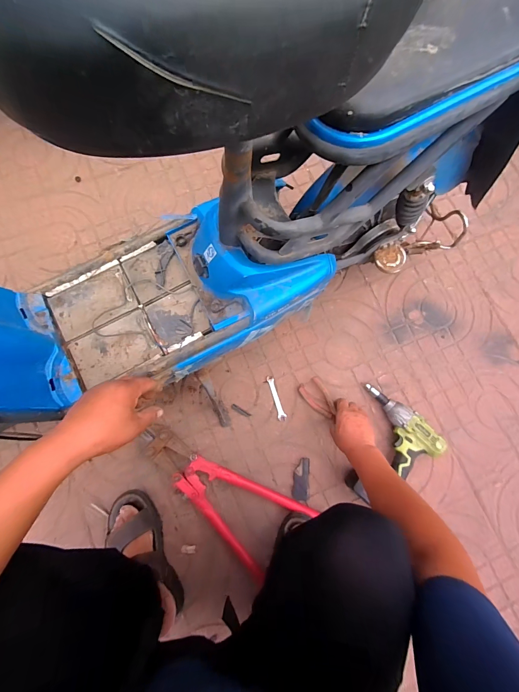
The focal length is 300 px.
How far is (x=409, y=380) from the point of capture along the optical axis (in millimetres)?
802

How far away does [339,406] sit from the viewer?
0.721m

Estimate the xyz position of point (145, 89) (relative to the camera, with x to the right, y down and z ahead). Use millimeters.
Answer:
(-61, -137, 160)

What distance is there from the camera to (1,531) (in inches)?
11.07

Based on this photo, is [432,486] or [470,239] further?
[470,239]

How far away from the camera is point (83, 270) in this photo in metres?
0.566

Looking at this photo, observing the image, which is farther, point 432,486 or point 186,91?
point 432,486

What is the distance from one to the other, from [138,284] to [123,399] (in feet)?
0.882

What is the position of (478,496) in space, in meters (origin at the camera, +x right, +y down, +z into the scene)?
(0.560, 0.386, 0.765)

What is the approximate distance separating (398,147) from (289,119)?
210mm

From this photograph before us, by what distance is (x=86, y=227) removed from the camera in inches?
33.88

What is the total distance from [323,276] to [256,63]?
0.416m

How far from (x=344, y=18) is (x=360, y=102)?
0.179 m

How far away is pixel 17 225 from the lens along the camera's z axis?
2.744ft

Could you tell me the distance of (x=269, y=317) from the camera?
556mm

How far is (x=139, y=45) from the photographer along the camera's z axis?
144 millimetres

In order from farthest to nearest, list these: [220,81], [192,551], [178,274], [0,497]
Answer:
1. [192,551]
2. [178,274]
3. [0,497]
4. [220,81]

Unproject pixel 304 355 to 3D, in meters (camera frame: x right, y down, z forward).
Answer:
(0.122, 0.025, 0.802)

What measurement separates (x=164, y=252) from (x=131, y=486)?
0.556 metres

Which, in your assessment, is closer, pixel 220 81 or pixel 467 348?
pixel 220 81

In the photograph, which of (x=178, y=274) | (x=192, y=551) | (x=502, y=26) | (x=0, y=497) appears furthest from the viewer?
(x=192, y=551)

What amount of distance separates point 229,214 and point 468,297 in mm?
769

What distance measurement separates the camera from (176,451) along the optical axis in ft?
2.427
